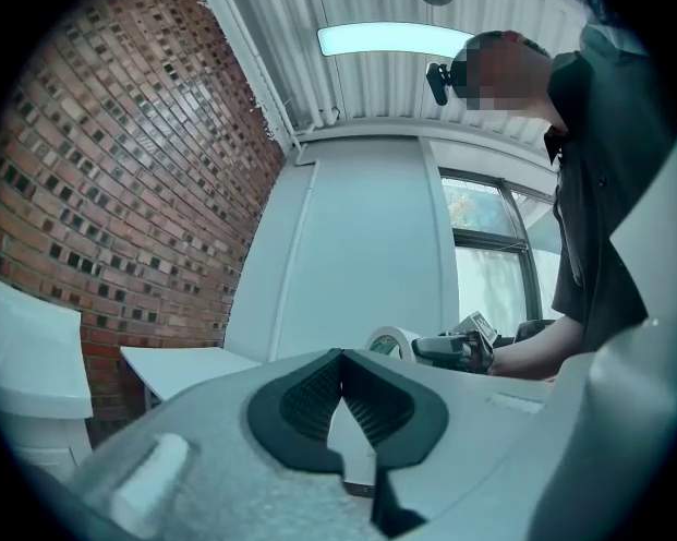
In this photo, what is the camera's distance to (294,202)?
1222 mm

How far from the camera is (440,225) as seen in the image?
90.4 centimetres

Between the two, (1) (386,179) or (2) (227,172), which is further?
(1) (386,179)

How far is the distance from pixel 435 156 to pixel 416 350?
1952 mm

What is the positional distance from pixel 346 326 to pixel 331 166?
4.318 ft

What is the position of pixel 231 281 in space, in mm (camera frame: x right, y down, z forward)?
(-723, 80, 999)

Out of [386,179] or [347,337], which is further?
[386,179]

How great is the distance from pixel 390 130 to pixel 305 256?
1474mm

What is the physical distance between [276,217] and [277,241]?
228 millimetres

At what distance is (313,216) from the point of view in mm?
1143

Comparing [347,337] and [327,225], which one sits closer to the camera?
[347,337]

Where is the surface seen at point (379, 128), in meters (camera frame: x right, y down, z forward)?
(0.401, -1.370, 1.258)

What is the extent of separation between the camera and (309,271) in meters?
1.002

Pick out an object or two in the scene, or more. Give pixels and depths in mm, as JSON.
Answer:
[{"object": "tape", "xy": [393, 341], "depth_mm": 260}]

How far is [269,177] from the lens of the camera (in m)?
1.265

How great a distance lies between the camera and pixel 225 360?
27.50 inches

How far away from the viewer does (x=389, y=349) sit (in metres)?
0.272

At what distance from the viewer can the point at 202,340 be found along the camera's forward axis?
2.515ft
